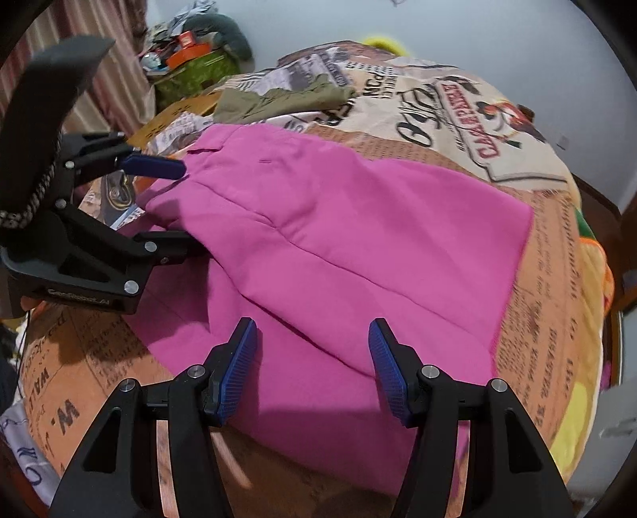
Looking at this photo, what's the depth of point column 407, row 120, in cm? approx. 30.1 centimetres
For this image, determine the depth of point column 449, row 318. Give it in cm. approx. 13.5 centimetres
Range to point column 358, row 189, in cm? approx. 18.5 centimetres
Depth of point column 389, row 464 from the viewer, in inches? approx. 3.4 inches
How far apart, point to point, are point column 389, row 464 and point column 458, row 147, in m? approx. 0.370 metres
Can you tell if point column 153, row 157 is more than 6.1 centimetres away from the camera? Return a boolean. true
